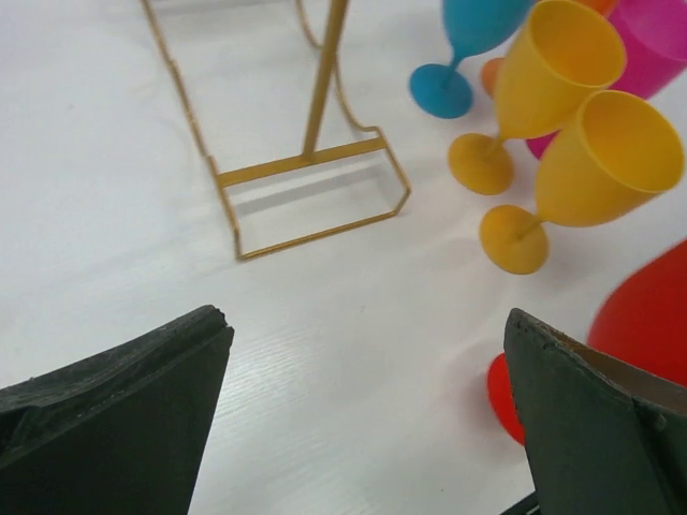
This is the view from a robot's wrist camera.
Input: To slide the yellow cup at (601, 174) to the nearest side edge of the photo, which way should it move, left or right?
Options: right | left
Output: right
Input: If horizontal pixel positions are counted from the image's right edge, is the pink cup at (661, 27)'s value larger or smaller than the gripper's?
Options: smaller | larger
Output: smaller
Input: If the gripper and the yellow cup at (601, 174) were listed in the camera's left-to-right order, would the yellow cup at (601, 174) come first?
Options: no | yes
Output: no
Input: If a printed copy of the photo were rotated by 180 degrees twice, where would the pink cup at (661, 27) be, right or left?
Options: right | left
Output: right
